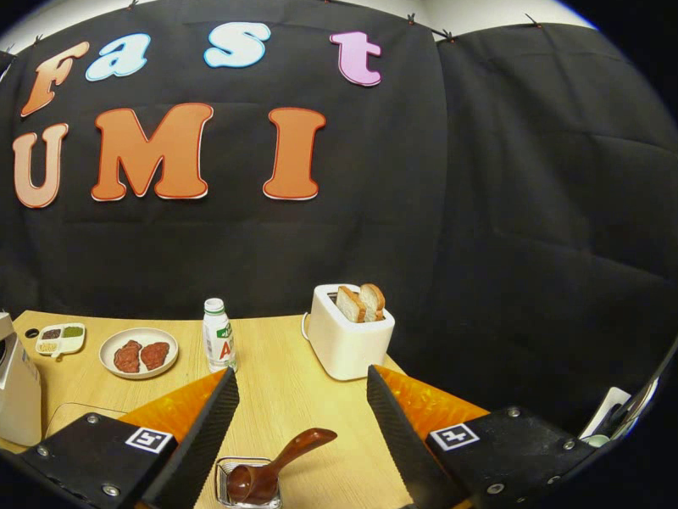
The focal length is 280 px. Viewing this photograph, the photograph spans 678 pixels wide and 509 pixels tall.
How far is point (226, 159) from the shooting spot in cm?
65.2

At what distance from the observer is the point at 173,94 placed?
1.734 feet

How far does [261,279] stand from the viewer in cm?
79.6

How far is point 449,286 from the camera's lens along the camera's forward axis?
0.927 meters

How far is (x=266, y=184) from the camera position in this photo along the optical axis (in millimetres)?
714

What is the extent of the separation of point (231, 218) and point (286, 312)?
38.5 centimetres

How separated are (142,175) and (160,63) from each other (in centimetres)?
41.2

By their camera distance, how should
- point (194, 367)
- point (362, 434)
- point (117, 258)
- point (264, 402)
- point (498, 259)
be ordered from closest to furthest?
point (362, 434) < point (264, 402) < point (194, 367) < point (117, 258) < point (498, 259)

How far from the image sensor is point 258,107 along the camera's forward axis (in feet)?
2.088

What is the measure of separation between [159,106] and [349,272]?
83.6cm

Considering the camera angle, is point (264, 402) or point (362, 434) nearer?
point (362, 434)

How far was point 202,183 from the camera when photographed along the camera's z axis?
2.122ft

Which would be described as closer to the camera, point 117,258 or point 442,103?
point 117,258

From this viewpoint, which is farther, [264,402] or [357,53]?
[357,53]

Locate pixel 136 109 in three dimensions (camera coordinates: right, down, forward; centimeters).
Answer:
(-54.8, -46.8, 49.6)

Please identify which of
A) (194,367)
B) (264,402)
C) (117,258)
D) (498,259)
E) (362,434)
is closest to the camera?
(362,434)

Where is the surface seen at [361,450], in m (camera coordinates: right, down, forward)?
(0.051, 0.351, 0.324)

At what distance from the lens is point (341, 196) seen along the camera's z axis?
807mm

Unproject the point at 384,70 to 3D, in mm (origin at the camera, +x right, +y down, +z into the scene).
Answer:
(189, -721, 740)

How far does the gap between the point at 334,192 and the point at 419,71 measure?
682 mm

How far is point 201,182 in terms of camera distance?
64.4 cm

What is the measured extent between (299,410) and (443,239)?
2.639 ft

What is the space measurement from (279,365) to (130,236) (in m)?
0.579
